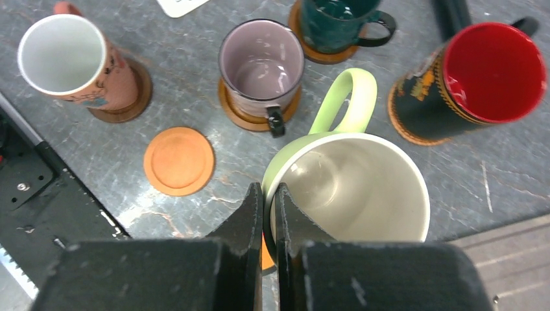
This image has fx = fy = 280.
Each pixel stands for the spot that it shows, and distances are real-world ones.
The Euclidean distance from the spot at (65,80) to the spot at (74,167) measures 11 centimeters.
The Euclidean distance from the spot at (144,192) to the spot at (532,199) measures 52 centimeters.
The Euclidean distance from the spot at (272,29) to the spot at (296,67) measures 5 centimeters.
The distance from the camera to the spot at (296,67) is 31 centimeters.
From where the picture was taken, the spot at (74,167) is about 36 centimeters away.
